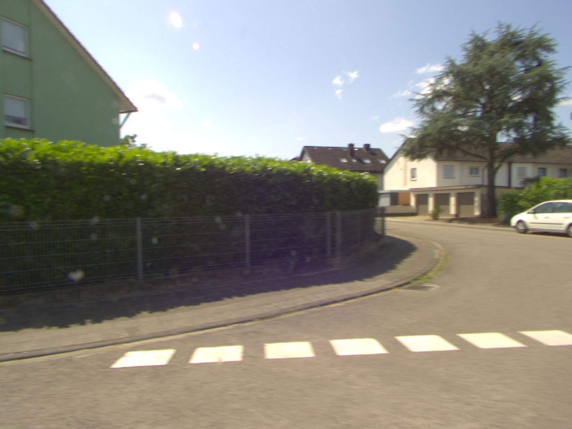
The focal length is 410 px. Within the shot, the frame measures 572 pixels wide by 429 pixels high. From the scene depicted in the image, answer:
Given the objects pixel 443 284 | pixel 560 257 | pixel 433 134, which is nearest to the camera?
pixel 443 284

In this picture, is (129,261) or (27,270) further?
(129,261)

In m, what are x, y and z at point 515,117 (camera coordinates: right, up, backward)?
(13.71, 5.59, -24.51)

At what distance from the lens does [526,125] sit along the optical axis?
85.8 feet

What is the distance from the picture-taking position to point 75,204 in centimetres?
658

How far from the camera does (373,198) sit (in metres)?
14.0

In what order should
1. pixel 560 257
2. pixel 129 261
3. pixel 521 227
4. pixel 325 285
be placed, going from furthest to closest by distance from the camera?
pixel 521 227 > pixel 560 257 > pixel 325 285 > pixel 129 261

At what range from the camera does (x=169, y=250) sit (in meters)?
7.55

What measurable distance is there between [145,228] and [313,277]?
3479 millimetres

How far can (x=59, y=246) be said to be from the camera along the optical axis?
649 centimetres

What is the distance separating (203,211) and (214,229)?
390 millimetres

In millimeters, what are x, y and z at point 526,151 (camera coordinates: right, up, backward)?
(15546, 3936, -26566)

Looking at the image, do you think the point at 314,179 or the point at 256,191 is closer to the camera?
the point at 256,191

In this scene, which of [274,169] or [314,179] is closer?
[274,169]

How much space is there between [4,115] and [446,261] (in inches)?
636

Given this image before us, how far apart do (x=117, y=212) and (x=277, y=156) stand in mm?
3995

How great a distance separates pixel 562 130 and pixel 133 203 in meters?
32.0

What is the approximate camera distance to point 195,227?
7993 mm

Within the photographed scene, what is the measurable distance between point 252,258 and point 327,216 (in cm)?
222

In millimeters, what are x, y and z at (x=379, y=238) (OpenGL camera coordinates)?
(3306, -840, -14496)

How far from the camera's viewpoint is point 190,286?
7.51 metres

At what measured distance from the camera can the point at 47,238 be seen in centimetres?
637

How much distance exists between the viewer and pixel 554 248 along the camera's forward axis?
13.2 meters
